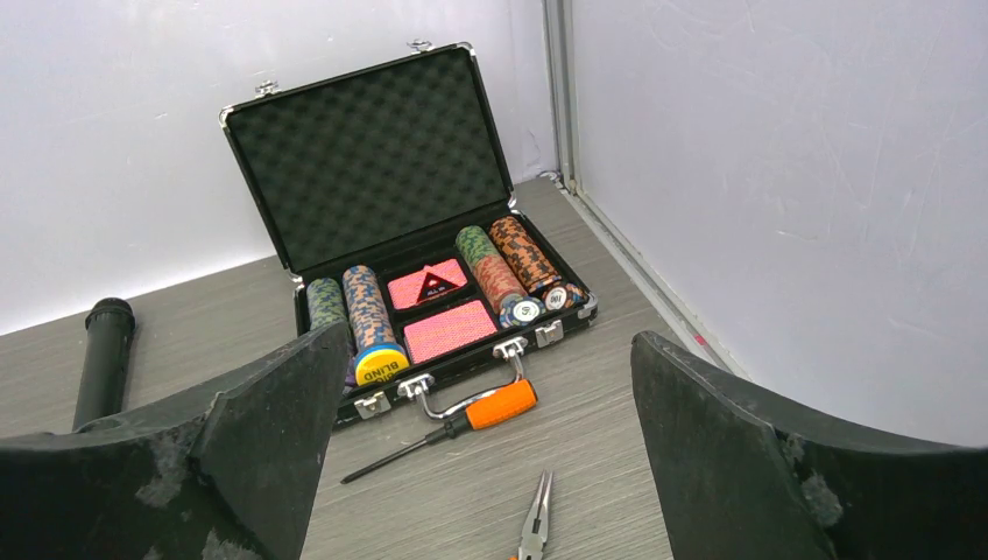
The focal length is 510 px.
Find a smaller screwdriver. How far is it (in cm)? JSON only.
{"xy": [513, 399], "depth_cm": 44.9}
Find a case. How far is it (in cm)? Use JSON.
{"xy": [368, 154], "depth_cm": 60.1}
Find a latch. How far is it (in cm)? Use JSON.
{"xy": [372, 405], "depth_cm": 45.9}
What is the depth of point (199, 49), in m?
0.581
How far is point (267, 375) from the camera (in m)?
0.102
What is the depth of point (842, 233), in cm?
33.2
